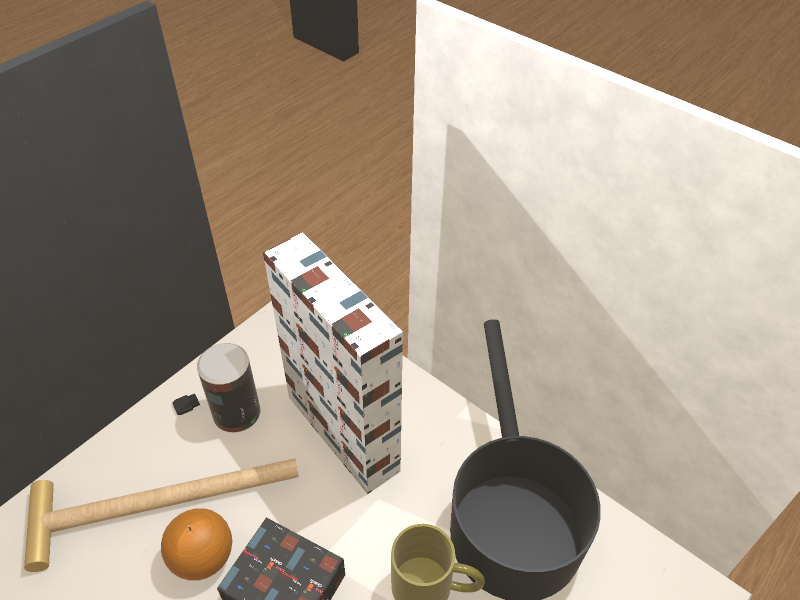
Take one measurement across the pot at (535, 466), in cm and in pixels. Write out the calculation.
Physical size ≈ 14.3 cm
Edge pixels: (470, 454), (589, 476)
Size in the image = √((589 - 470)² + (476 - 454)²) = 121 px
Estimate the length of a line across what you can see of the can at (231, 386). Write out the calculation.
Physical size ≈ 6.4 cm
Edge pixels: (205, 395), (253, 380)
Size in the image = √((253 - 205)² + (395 - 380)²) = 50 px
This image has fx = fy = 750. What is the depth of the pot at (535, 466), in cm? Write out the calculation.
Depth = focal length · physical size / size in the image = 750 · 14.3 / 121 = 88.6 cm
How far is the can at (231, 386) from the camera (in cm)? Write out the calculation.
Depth = focal length · physical size / size in the image = 750 · 6.4 / 50 = 96.0 cm
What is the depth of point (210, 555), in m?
0.85
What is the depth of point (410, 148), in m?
2.93
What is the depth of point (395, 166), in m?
2.85
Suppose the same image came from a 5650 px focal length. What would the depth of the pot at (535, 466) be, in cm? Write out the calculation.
Depth = focal length · physical size / size in the image = 5650 · 14.3 / 121 = 667.7 cm
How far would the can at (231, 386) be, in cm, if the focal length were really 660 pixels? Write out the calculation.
Depth = focal length · physical size / size in the image = 660 · 6.4 / 50 = 84.5 cm
